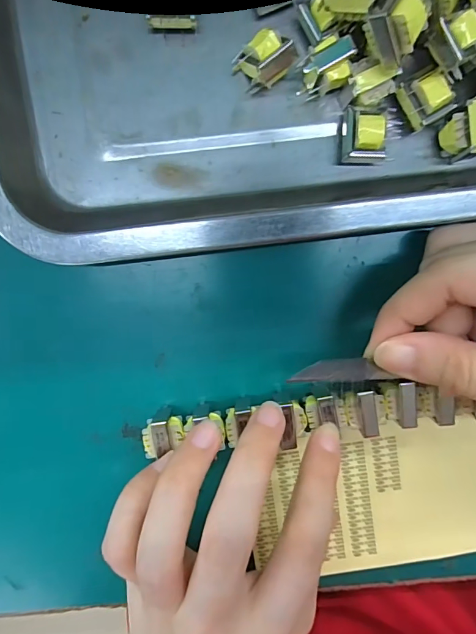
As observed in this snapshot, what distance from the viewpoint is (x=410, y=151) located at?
0.564ft

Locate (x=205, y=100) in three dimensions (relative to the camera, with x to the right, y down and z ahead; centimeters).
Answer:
(-1.4, -9.2, 16.9)

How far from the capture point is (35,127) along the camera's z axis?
17.0cm

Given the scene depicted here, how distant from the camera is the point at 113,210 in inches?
6.77

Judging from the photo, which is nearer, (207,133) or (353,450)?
(207,133)

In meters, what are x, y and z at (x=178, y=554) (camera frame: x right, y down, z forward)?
(-0.019, 0.075, 0.126)

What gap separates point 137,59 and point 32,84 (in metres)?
0.045

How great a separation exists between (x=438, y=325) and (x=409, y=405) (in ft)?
0.128

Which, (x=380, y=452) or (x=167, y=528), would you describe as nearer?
(x=167, y=528)

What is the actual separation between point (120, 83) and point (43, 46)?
3.5 centimetres

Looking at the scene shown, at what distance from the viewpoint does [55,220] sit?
166 millimetres

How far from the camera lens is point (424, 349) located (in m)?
0.140

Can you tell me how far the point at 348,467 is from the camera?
19.3cm

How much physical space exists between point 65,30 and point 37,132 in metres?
0.043

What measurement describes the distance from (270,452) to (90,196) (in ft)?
0.423

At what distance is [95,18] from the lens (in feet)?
0.539

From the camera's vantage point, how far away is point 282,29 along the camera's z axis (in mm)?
165

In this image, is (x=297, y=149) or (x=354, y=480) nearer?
(x=297, y=149)

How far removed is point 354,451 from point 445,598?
0.196 metres

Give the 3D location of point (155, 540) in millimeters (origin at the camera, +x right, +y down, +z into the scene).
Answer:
(-26, 71, 126)

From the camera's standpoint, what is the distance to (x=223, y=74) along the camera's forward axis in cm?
16.8
